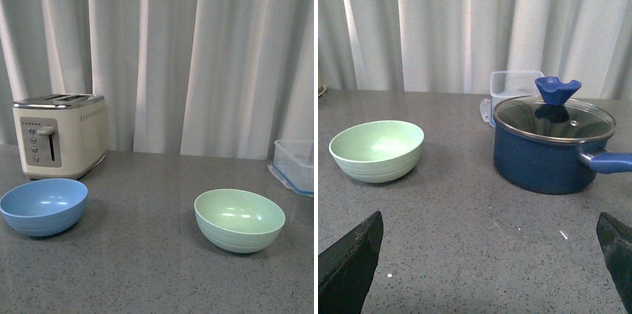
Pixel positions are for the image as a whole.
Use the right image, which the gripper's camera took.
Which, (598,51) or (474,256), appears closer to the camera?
(474,256)

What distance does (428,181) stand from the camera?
1.249 ft

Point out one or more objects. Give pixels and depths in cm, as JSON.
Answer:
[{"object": "glossy pale mint-green round bowl", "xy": [377, 150], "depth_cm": 43.0}]

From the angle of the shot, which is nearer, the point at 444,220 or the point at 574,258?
the point at 574,258

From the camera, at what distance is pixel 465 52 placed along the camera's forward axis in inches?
27.93

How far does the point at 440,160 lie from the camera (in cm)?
43.2

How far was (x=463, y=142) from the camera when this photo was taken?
1.606ft

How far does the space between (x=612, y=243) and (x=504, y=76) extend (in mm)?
673

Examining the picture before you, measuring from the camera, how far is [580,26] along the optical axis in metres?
0.649

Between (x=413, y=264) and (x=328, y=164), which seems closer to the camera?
(x=413, y=264)

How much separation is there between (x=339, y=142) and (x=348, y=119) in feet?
0.765

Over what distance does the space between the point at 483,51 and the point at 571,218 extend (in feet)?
1.718

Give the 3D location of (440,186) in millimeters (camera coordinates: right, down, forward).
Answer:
(-49, 42, 369)

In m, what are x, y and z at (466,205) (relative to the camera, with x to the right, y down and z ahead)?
(-0.011, 0.062, 0.338)

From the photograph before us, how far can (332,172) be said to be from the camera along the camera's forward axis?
391mm

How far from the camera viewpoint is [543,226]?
0.310m

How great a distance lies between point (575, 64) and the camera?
2.292 ft

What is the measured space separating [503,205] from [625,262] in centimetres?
25.6
